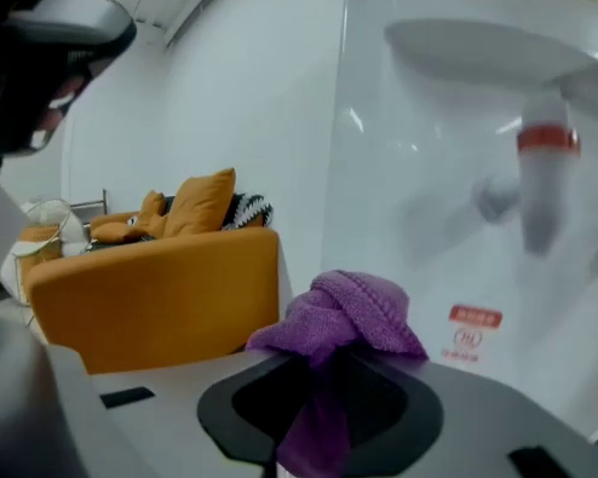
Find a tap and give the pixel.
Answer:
[544,182]

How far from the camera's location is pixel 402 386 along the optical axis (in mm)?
49

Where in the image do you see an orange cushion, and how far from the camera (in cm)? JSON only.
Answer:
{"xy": [205, 202], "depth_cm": 55.4}

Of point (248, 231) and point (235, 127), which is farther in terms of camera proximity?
point (235, 127)

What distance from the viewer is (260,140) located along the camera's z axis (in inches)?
26.50

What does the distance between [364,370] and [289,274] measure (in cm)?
57.1

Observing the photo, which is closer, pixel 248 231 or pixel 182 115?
pixel 248 231

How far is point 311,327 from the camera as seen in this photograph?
9.9 centimetres

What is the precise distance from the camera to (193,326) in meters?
0.45

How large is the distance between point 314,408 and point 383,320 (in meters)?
0.08

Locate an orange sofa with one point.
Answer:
(159,284)

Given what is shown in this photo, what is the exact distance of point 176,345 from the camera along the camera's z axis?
41.2cm

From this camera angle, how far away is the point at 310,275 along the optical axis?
58.0 cm

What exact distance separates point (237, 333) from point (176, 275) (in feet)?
0.96

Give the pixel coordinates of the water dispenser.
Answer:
(523, 127)

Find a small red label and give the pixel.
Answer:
[473,323]

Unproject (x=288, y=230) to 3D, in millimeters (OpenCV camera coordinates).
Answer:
(-35, -29, 618)

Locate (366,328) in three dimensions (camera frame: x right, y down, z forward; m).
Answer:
(0.036, 0.050, 0.089)

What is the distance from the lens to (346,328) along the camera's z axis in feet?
0.31

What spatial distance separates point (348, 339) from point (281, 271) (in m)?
0.58

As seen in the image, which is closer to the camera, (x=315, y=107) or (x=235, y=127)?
(x=315, y=107)

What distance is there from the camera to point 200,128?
39.68 inches
